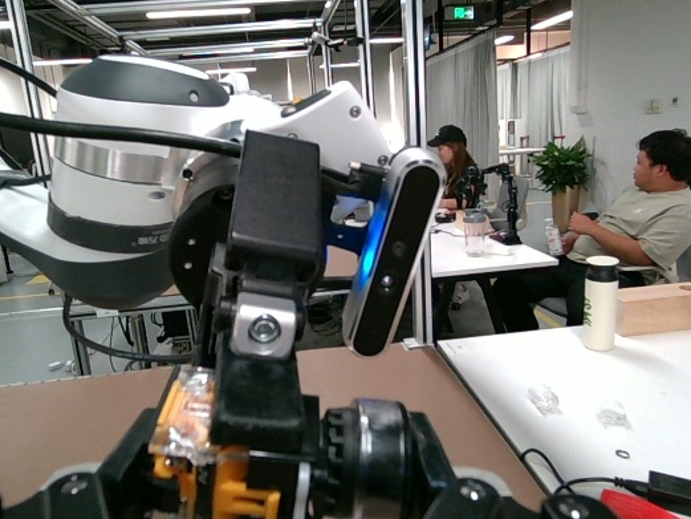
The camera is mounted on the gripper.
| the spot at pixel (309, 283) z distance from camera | 14.7 centimeters. |
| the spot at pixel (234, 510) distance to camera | 11.8 centimeters. |
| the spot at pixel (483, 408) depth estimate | 102.4 centimeters. |
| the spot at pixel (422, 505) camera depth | 12.3 centimeters. |
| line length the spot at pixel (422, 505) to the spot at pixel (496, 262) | 216.7 centimeters. |
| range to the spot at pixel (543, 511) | 10.6 centimeters. |
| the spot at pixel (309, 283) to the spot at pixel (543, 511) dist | 7.8 centimeters. |
